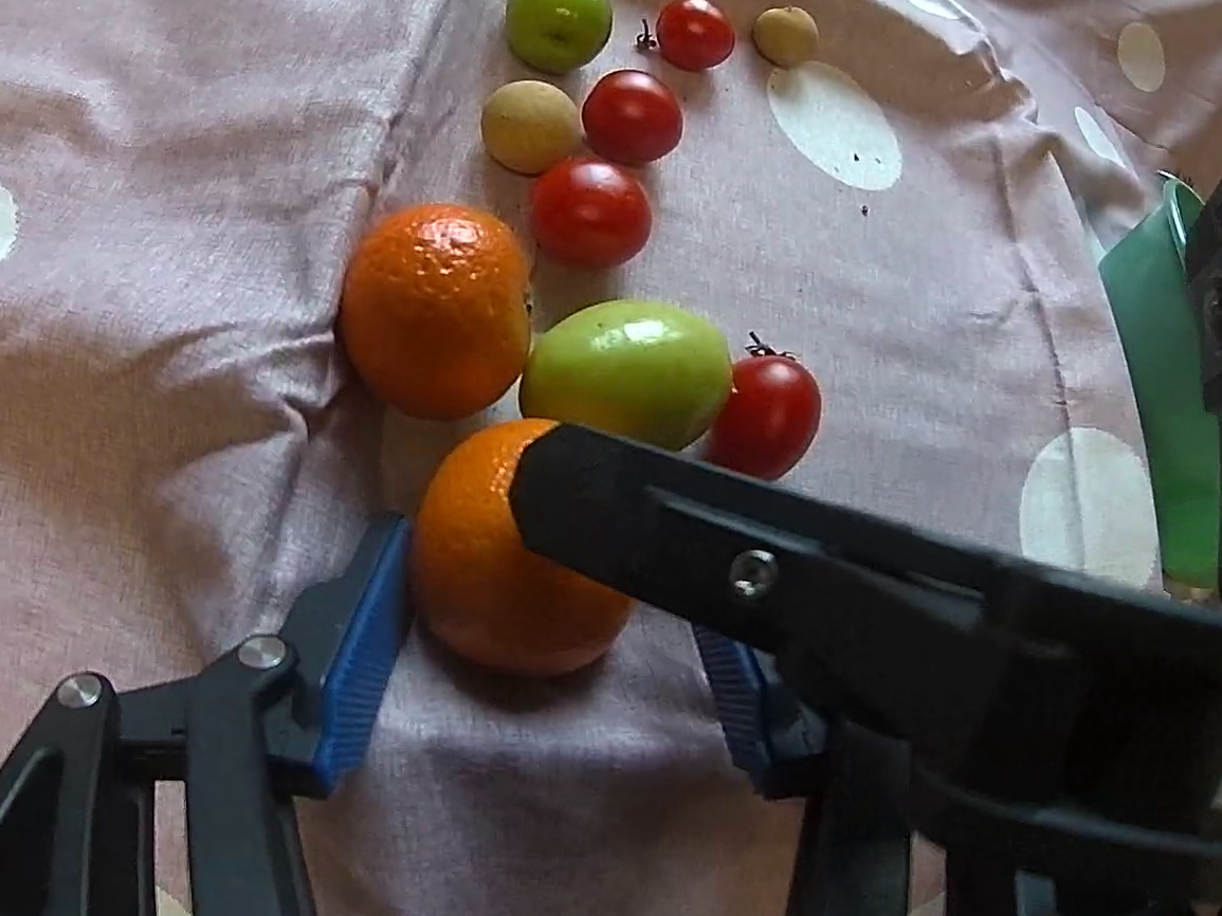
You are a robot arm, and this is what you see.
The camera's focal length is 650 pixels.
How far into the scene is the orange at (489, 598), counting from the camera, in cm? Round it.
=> 9 centimetres
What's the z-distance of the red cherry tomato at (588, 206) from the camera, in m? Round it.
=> 0.15 metres
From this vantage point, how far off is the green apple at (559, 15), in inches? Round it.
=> 7 inches
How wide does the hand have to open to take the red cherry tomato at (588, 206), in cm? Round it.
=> 3 centimetres
